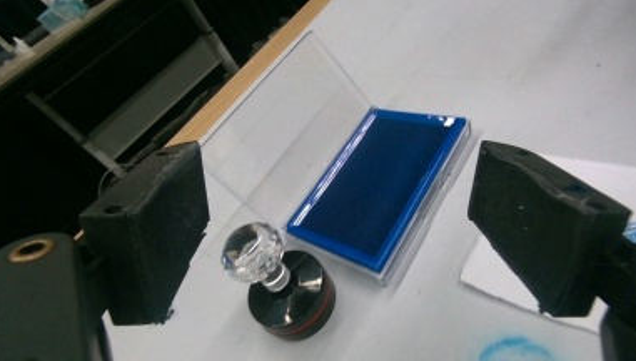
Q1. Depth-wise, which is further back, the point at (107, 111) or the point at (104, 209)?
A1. The point at (107, 111)

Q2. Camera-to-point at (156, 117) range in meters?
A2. 1.66 meters

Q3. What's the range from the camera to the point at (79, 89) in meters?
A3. 1.42 meters

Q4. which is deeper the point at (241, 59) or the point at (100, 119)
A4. The point at (241, 59)

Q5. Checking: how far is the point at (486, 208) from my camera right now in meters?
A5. 0.10 meters

